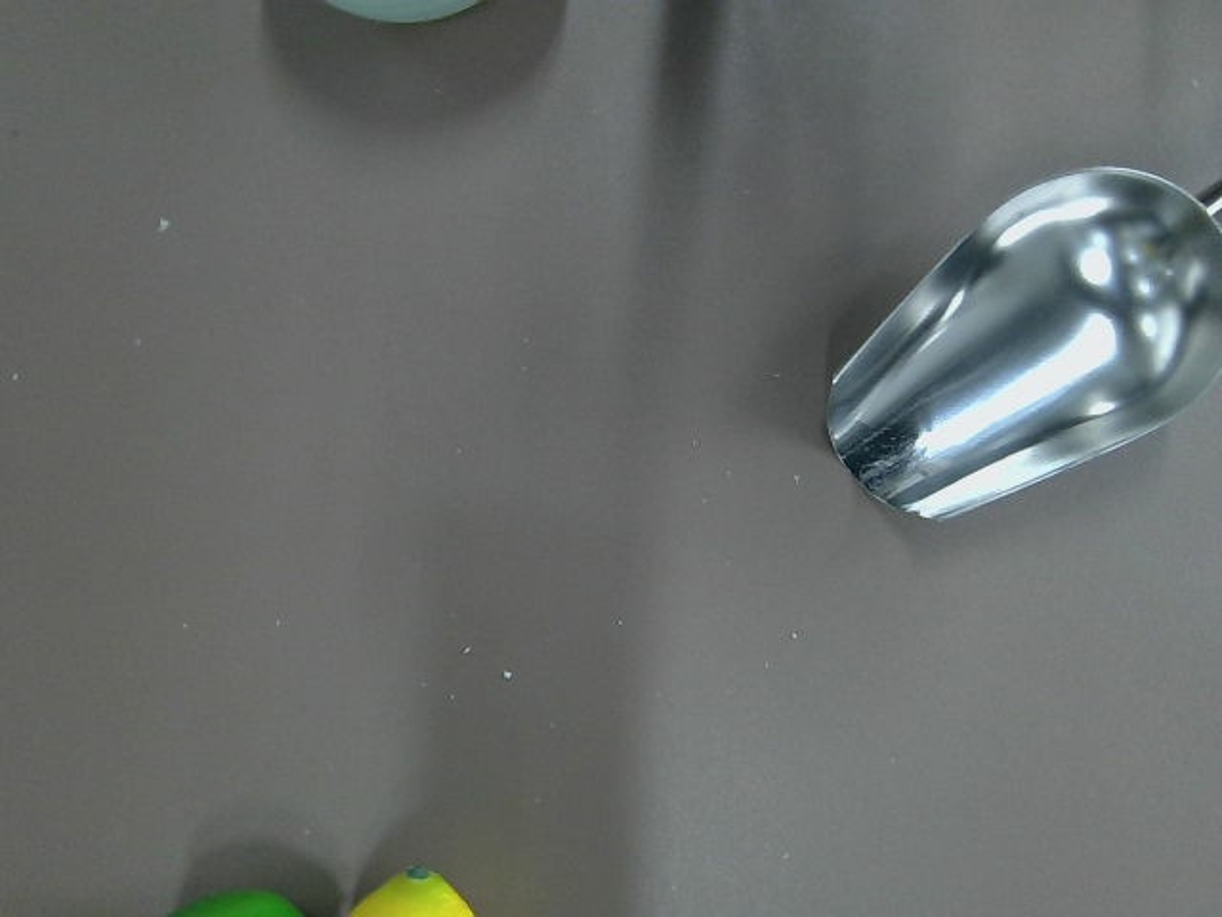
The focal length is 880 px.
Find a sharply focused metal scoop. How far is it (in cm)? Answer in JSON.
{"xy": [1062, 333], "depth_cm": 32.6}
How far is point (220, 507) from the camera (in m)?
0.383
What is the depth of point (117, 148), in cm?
39.5
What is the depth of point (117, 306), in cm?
39.2
